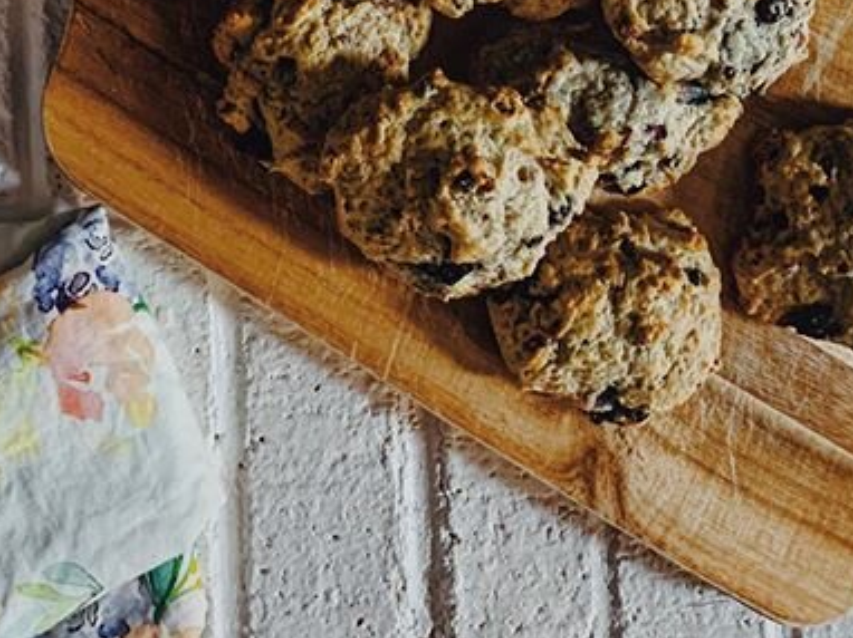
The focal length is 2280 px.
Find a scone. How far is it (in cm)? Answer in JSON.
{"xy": [454, 184], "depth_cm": 62.6}
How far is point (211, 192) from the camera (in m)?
0.675
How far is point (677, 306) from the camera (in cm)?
64.7
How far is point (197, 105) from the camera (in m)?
0.674
